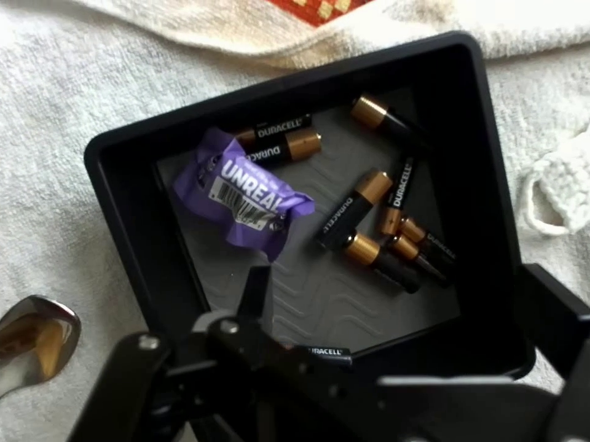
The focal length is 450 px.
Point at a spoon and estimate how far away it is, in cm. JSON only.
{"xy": [34, 338], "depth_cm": 22.5}
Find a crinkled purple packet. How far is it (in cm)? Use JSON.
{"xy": [227, 189], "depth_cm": 20.4}
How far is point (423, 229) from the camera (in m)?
0.245
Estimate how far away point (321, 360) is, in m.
0.094
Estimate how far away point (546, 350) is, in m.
0.139
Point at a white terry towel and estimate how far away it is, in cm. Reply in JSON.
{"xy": [39, 74], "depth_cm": 21.5}
